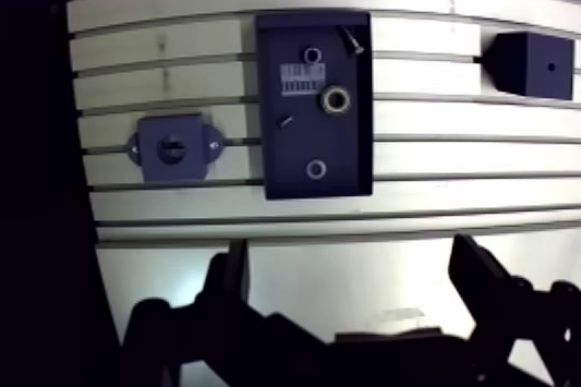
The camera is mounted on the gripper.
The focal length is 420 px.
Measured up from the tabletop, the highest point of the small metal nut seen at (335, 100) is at 1.8 cm.
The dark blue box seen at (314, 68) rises 3.2 cm from the tabletop.
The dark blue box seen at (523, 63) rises 7.2 cm from the tabletop.
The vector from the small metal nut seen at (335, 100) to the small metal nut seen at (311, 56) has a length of 5.8 cm.
